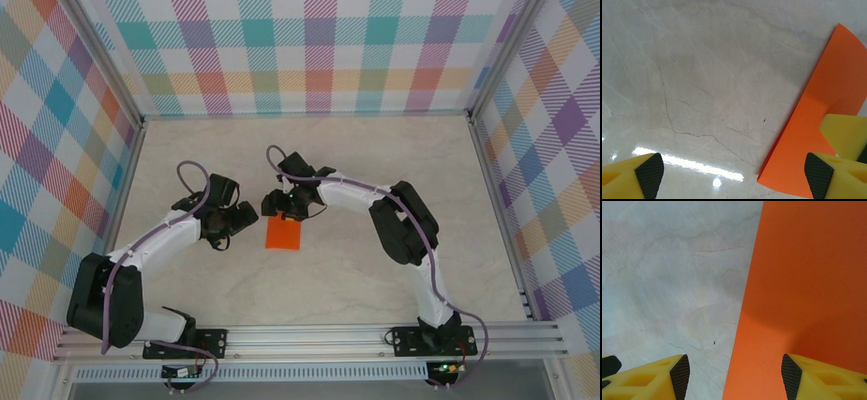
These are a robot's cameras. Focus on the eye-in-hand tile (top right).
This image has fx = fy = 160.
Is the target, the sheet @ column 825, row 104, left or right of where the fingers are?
right

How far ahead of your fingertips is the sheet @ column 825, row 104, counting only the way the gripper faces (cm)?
10.1

